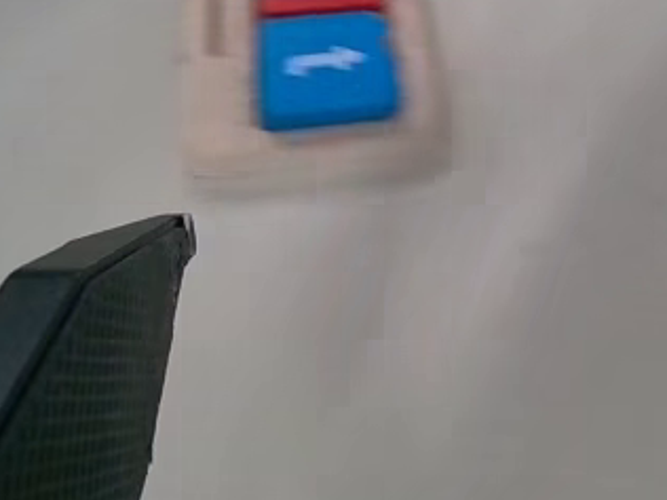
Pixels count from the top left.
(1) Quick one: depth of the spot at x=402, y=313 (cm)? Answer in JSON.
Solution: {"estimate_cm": 17.8}
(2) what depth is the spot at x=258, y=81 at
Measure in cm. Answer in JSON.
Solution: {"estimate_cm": 21.5}
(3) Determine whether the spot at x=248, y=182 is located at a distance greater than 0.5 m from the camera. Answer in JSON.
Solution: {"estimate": false}
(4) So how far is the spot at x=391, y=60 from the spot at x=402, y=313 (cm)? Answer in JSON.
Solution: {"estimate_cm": 7.1}
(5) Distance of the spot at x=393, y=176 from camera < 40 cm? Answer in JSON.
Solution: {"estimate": true}
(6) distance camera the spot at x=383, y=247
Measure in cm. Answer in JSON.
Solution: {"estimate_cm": 18.7}
